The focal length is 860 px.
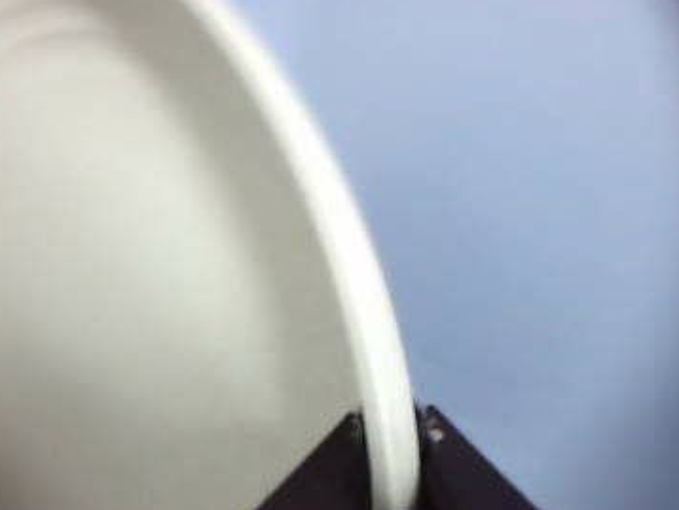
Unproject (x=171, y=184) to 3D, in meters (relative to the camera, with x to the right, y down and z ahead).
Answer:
(-0.033, -0.014, 0.172)

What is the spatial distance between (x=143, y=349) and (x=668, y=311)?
0.118m

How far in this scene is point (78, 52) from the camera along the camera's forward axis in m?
0.177

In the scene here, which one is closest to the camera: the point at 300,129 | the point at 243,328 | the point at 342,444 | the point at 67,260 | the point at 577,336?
the point at 342,444

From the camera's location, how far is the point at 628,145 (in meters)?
0.200

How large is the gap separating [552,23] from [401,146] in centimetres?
5.8

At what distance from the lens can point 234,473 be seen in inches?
6.67

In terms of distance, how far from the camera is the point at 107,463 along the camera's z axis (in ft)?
0.628

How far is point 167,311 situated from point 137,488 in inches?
1.59

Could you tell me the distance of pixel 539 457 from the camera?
0.222m

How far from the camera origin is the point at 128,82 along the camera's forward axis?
0.173 m

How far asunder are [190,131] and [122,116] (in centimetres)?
1.9

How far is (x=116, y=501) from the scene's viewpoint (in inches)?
7.49

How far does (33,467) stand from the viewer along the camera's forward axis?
0.204 meters

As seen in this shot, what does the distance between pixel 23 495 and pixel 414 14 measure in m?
0.157

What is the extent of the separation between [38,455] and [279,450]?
2.82 inches

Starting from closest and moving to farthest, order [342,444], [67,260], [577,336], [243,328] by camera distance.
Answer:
[342,444] < [243,328] < [67,260] < [577,336]

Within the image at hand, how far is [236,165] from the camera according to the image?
15.9cm

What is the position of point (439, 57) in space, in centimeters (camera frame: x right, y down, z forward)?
(2.7, -5.4, 23.4)

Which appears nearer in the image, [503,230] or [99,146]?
[99,146]

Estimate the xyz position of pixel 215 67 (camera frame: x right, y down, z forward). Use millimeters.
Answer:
(-22, -33, 154)

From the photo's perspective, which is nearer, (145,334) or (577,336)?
(145,334)

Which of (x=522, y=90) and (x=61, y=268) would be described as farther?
(x=522, y=90)
